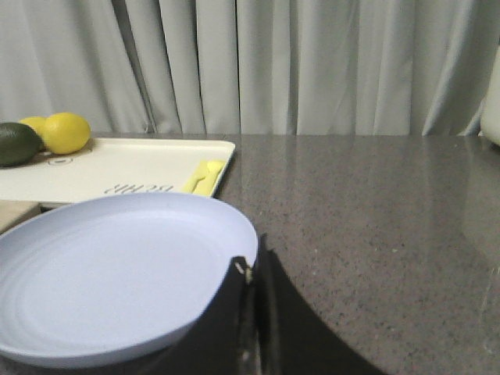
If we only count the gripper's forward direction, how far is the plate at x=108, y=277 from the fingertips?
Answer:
about 7.0 inches
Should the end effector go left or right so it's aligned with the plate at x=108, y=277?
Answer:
left
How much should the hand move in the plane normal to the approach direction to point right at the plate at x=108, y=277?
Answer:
left: 4.8 inches; down: 4.8 inches
